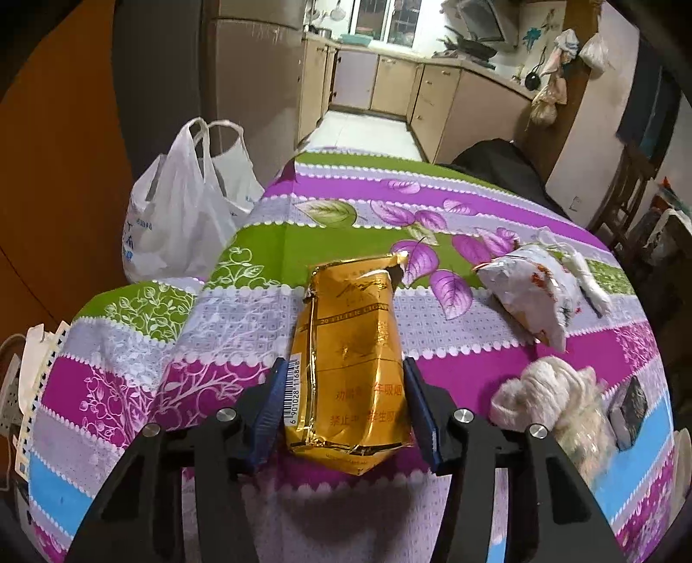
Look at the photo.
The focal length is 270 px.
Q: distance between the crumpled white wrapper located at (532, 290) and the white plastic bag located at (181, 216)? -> ~485 millimeters.
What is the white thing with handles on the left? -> It is a white plastic bag.
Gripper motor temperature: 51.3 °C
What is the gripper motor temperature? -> The gripper motor temperature is 51.3 °C.
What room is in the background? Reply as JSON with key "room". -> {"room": "kitchen"}
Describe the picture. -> A black gripper is positioned around a shiny gold packet on a colourful striped, leaf-patterned cloth, with plastic bags and other small items nearby and a kitchen behind.
